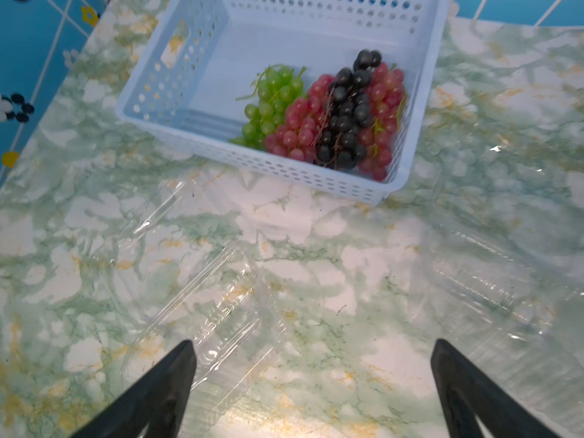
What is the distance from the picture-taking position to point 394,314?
0.895ft

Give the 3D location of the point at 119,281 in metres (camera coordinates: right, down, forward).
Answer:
(-0.229, 0.077, 0.341)

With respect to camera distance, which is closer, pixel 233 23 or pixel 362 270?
pixel 362 270

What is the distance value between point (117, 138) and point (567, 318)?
62.8 cm

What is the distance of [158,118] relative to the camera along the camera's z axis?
1.140 feet

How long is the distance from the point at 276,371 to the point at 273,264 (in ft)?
0.365

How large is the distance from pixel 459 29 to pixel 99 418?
1.653 ft

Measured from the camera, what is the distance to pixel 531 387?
235 mm

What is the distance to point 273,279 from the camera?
305 mm

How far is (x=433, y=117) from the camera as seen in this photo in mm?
318

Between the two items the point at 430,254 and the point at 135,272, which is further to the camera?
the point at 135,272

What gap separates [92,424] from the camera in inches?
2.67

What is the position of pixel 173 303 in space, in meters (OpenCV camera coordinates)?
(-0.148, 0.100, 0.320)

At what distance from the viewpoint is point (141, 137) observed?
394 millimetres

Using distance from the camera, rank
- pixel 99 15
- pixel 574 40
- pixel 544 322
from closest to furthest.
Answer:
pixel 544 322 → pixel 574 40 → pixel 99 15

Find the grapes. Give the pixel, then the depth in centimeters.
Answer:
(321, 113), 30.5 centimeters

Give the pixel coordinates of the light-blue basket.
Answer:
[314,179]

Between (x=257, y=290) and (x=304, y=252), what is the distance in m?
0.072

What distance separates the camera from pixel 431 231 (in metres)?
0.287
